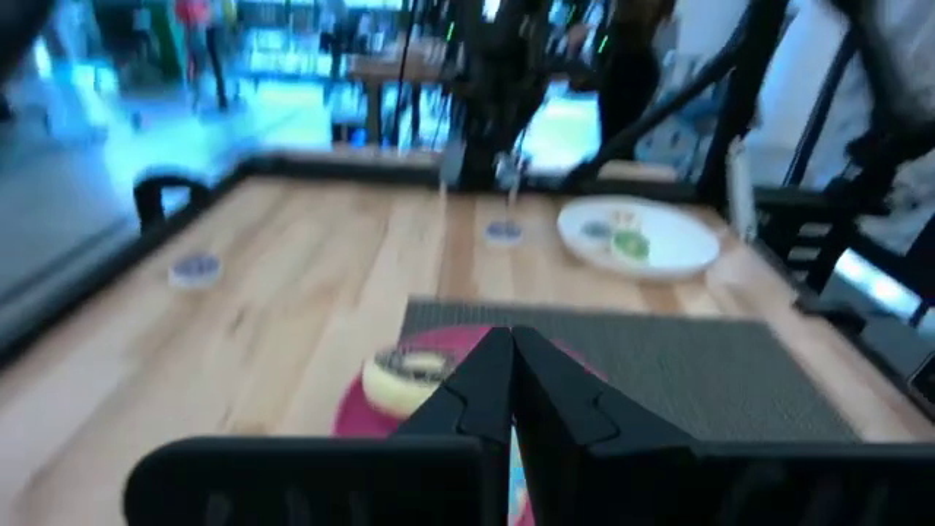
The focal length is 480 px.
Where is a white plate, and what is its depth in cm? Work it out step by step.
Location: (682, 240)
Edges: (558, 218), (717, 257)
Span in pixels = √((717 - 558)² + (257 - 218)²) = 164 px
Real span ≈ 19.4 cm
Depth = focal length × real span / span in pixels = 480 × 19.4 / 164 = 56.8 cm
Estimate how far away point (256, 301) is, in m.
0.457
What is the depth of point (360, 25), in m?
3.471
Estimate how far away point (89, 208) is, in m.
2.589
